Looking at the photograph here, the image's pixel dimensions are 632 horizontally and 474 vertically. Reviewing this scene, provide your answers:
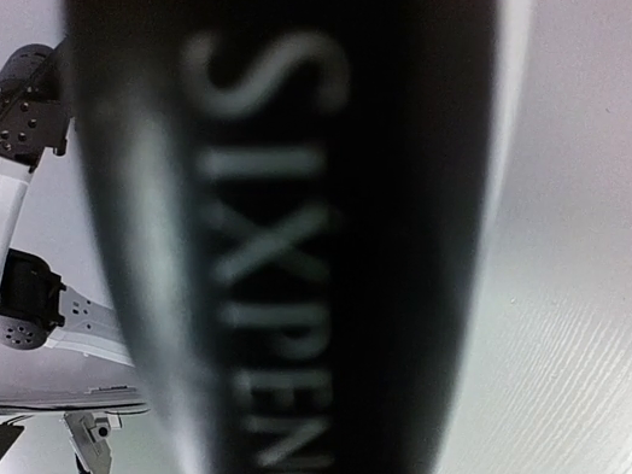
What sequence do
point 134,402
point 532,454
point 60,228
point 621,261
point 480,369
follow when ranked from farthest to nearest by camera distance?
point 134,402 → point 60,228 → point 480,369 → point 532,454 → point 621,261

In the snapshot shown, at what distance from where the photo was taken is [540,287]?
215 millimetres

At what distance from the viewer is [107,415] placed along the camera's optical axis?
2.838 ft

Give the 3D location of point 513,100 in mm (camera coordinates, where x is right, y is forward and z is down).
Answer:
(121, 228, -85)

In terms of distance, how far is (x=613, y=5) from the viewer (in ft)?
0.515

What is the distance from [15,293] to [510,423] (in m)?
0.459

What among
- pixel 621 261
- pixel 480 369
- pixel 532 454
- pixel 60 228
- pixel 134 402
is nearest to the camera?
pixel 621 261

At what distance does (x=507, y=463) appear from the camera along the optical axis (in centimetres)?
22.8

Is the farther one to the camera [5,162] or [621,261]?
[5,162]

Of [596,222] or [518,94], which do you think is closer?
[596,222]

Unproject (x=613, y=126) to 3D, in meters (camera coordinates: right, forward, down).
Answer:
(0.151, 0.170, -0.057)

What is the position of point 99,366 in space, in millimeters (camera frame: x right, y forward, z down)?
(-438, 737, 259)

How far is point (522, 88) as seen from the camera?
22.1 cm

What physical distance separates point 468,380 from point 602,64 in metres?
0.219

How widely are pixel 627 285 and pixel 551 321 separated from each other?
0.053m

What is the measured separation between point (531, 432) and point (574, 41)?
23.3 cm

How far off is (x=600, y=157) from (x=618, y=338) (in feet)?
0.309

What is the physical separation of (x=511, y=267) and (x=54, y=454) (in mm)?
1582

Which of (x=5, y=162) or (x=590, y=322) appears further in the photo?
(x=5, y=162)

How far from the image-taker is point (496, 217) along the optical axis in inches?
9.68

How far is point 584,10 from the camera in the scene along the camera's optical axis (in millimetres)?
174

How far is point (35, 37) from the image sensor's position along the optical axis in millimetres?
452

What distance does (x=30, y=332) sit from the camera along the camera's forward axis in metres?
0.360
